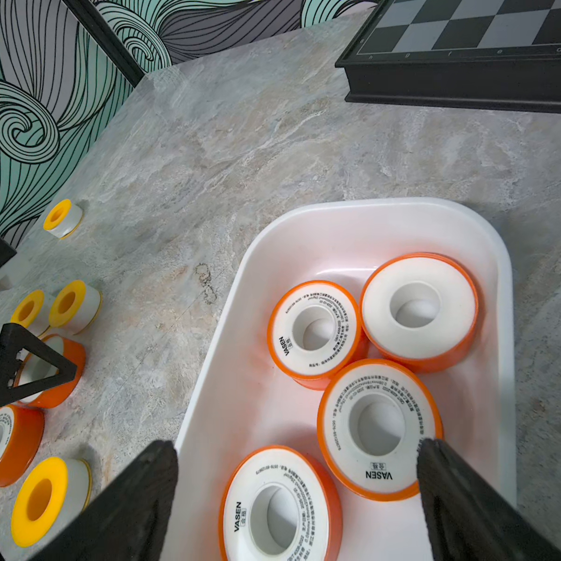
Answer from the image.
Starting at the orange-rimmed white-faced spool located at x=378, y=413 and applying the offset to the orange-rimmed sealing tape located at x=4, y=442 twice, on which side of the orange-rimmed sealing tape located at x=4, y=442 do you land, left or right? left
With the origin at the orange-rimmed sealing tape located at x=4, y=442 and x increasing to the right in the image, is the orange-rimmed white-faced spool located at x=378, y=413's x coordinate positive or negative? positive
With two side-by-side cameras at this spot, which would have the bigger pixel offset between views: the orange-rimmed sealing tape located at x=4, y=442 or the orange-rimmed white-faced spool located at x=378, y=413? the orange-rimmed white-faced spool
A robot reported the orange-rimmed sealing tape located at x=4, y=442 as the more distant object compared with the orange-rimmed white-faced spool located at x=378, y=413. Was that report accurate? yes
